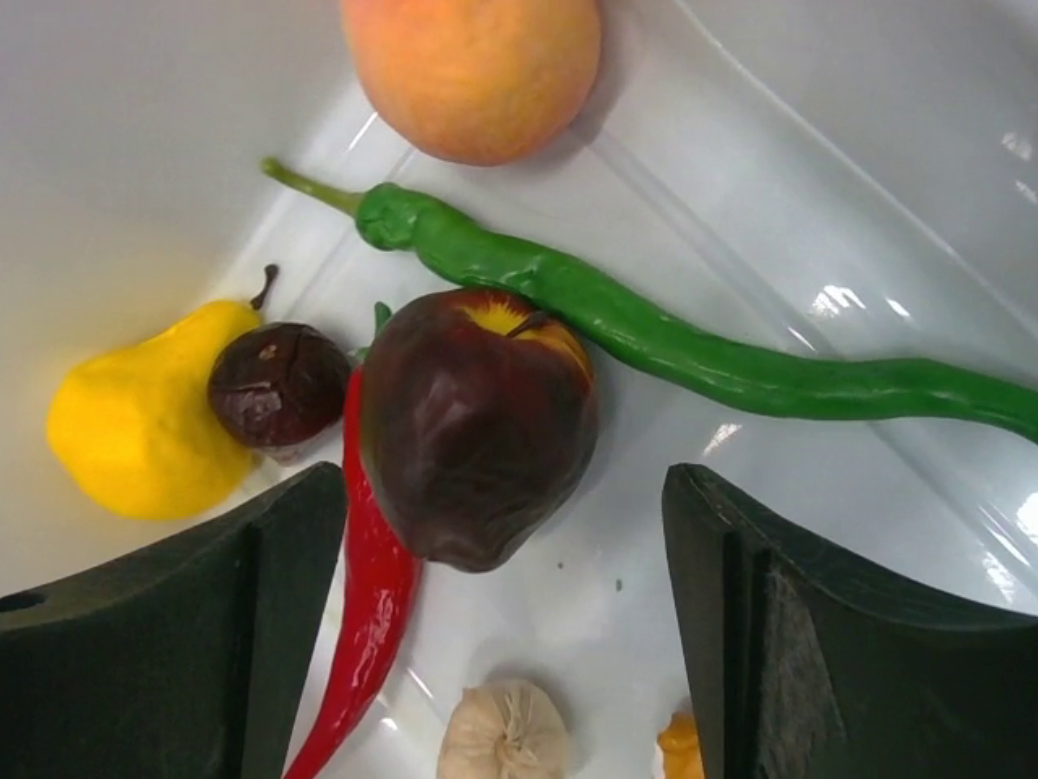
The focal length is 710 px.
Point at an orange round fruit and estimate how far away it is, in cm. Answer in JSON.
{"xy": [471, 65], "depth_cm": 18.3}
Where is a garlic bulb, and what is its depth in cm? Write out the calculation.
Pixel: (501, 735)
Edge pixels: (446, 728), (565, 728)
Apparent span = 565 - 446 = 119 px
Actual span ≈ 4.0 cm
Depth = focal length · actual span / apparent span = 710 · 4.0 / 119 = 23.9 cm
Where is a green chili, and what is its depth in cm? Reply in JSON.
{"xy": [727, 362], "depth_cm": 20.4}
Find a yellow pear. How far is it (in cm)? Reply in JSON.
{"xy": [145, 437], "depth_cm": 24.7}
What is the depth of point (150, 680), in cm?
7.4
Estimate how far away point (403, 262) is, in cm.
26.4
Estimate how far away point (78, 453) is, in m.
0.25
